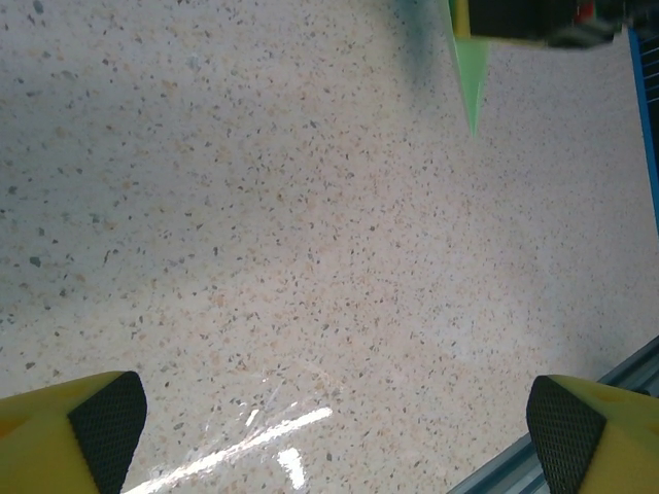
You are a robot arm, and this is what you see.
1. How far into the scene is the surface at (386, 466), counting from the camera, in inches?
about 9.8 in
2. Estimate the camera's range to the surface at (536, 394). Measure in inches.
about 3.5 in
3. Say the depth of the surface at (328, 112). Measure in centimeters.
about 24.7 cm
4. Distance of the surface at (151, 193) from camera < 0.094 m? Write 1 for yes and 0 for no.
0
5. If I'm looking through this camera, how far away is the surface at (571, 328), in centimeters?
about 40.2 cm
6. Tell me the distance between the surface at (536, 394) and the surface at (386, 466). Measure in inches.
about 7.6 in
